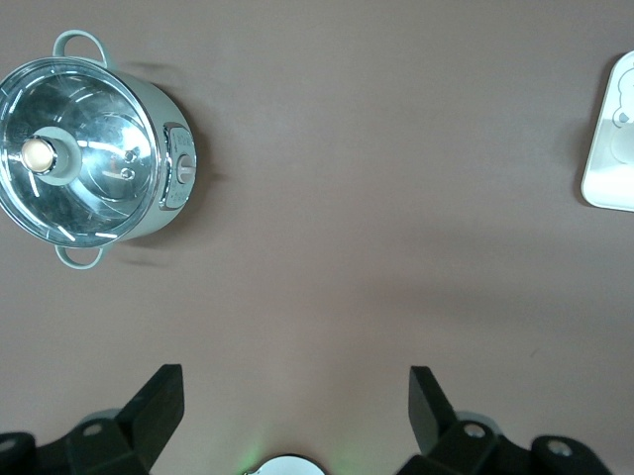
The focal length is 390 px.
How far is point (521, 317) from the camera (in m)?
0.62
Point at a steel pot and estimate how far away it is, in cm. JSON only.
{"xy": [97, 153], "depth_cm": 56.5}
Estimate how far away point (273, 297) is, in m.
0.65
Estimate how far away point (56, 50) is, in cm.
48.5
